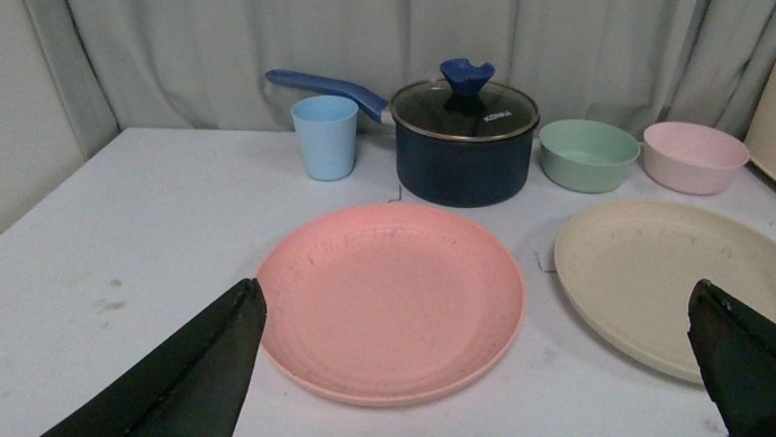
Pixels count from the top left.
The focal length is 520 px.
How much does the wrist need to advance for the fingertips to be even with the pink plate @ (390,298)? 26.7 cm
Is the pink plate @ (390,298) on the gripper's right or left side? Left
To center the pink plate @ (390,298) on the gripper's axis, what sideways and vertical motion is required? Left 3.3 cm and down 25.7 cm
